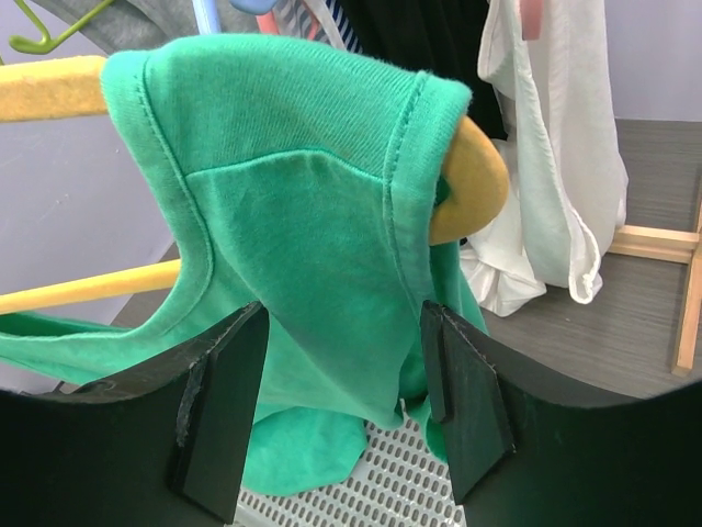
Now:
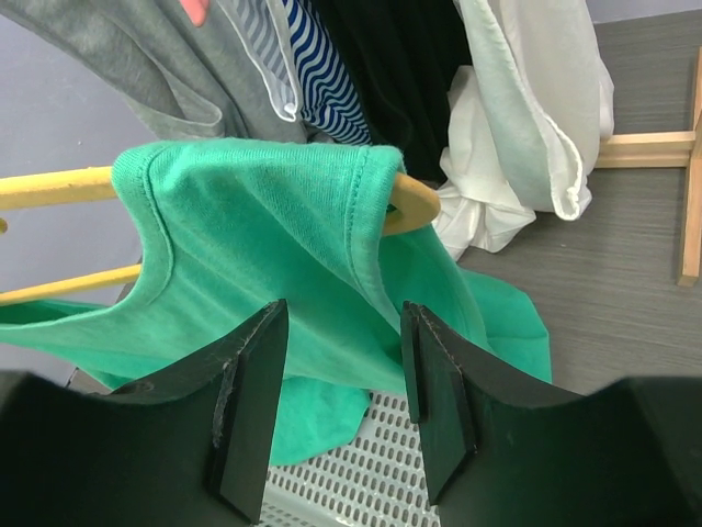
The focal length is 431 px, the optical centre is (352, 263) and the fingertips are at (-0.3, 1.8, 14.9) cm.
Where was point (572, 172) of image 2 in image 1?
[589, 261]
